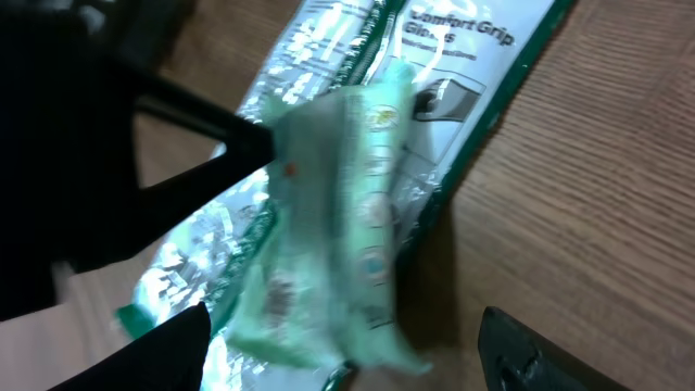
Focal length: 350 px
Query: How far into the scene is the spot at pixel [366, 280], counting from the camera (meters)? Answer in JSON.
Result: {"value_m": 0.126}
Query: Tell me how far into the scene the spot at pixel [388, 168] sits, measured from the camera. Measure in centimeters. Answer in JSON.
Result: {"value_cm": 13.4}
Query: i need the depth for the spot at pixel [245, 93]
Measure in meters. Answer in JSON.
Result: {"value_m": 0.234}
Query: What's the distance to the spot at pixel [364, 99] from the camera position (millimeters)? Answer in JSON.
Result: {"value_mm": 140}
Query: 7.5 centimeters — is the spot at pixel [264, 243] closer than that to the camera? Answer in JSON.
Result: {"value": false}
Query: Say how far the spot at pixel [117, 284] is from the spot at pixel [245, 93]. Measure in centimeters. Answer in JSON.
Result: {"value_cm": 17.0}
